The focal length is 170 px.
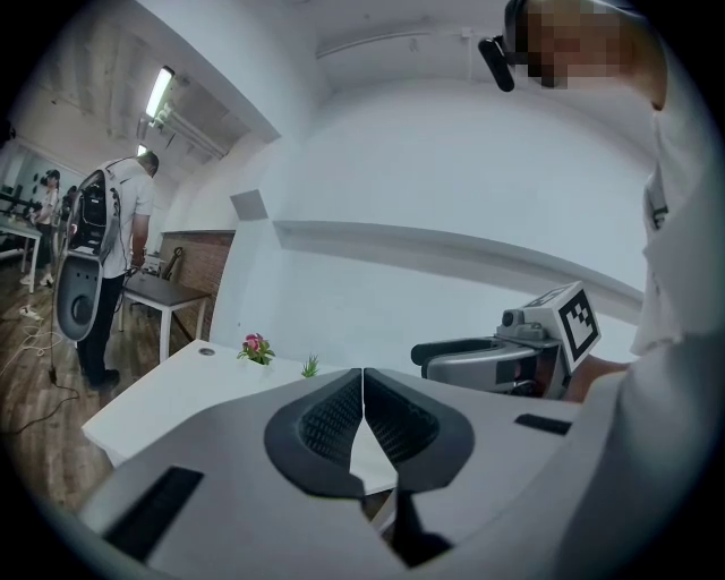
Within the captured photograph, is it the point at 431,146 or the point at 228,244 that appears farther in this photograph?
the point at 228,244

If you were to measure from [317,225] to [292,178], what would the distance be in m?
0.487

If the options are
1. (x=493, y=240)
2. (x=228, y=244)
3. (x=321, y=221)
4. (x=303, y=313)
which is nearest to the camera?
(x=493, y=240)

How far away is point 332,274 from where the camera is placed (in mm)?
1011

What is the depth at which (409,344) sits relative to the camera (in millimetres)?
814

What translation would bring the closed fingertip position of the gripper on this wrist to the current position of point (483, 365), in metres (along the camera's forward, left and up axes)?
(0.001, -0.087, -0.008)

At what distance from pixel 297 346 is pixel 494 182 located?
56.32 inches

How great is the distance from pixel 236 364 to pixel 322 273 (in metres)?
0.673

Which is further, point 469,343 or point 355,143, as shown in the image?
point 355,143

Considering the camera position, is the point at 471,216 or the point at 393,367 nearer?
the point at 471,216

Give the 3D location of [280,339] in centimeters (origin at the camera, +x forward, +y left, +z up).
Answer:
(106.0, 54.6, -34.9)

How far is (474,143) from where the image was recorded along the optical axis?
2.291ft

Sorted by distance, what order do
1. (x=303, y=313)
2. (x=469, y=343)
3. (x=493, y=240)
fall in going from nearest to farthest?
(x=469, y=343)
(x=493, y=240)
(x=303, y=313)

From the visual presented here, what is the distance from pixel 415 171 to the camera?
781 millimetres

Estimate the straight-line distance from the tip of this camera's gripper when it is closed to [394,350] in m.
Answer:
0.786

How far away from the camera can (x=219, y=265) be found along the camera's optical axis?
1.563 meters

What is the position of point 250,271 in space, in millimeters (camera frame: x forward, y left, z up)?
(1006, 726, 106)

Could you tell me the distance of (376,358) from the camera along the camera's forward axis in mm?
852

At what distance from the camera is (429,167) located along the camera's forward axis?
75.9 centimetres

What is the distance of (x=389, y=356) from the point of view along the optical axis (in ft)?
2.739

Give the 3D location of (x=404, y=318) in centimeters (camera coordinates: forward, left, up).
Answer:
(84.1, -21.9, -16.0)

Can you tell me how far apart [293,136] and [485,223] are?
4.702 ft

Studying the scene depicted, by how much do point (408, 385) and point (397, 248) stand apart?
0.893 metres

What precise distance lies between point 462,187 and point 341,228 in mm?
674

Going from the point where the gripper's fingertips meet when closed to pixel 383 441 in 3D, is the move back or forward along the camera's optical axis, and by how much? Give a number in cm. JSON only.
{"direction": "back", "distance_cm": 3.3}

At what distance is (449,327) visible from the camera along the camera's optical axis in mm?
766

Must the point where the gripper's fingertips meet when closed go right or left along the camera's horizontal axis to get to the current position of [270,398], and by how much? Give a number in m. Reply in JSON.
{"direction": "left", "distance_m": 0.048}
